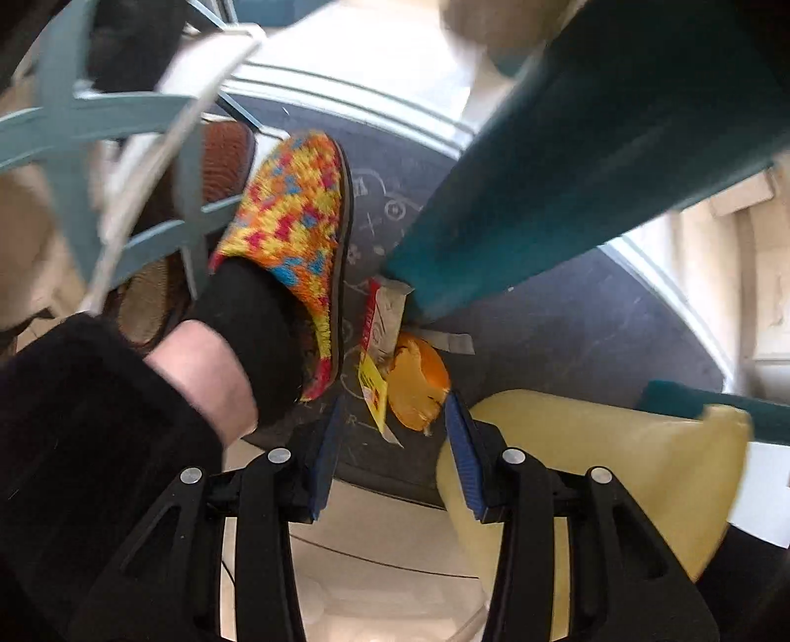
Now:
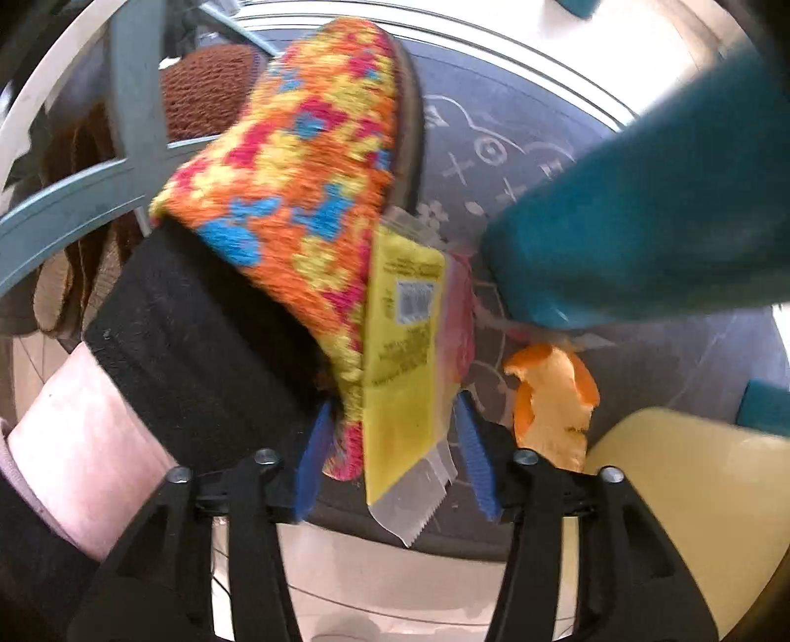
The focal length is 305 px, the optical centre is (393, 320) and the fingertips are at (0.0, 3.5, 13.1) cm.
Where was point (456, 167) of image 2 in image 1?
[370, 223]
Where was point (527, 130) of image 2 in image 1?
[425, 193]
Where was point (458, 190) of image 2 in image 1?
[369, 239]
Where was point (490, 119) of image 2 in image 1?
[399, 188]
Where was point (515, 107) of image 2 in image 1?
[420, 176]
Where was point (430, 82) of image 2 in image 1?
[364, 162]
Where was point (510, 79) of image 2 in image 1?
[423, 154]
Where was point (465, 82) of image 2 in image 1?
[389, 160]
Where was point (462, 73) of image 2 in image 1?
[388, 153]
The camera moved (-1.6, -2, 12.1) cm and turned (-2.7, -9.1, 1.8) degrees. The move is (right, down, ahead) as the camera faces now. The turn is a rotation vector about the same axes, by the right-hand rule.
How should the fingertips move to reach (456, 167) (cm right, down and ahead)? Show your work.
In image 1: (370, 223)
Lens distortion: too large to triangulate
Depth ≈ 16.1 cm
Right of the camera ≈ 3.8 cm
Down from the camera ≈ -9.1 cm
From the fingertips = (right, down, depth) − fingertips = (3.8, -9.1, 16.1) − (0.0, 3.5, 13.1) = (3.8, -12.6, 3.0) cm
Between the fingers? no
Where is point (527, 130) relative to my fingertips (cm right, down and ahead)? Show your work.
In image 1: (425, 193)
Lens distortion: too large to triangulate
Depth ≈ 16.0 cm
Right of the camera ≈ 9.0 cm
Down from the camera ≈ -12.8 cm
From the fingertips = (right, down, depth) − fingertips = (9.0, -12.8, 16.0) − (0.0, 3.5, 13.1) = (9.0, -16.3, 2.9) cm
Between the fingers? no
